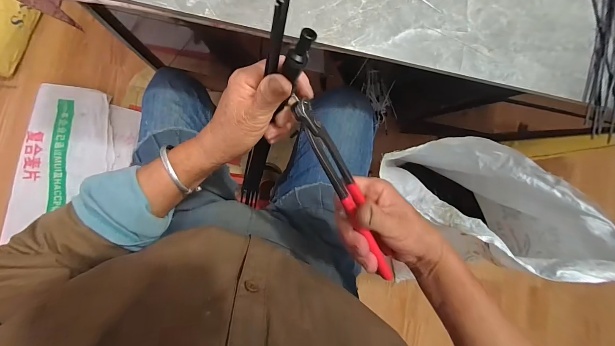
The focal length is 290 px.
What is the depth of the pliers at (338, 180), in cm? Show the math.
Edge pixels: (294, 95), (392, 280)
Physical size across the view ≈ 20.5 cm
Size in pixels = √((392 - 294)² + (280 - 95)²) = 209 px
Depth = focal length · physical size / size in pixels = 290 · 20.5 / 209 = 28.4 cm
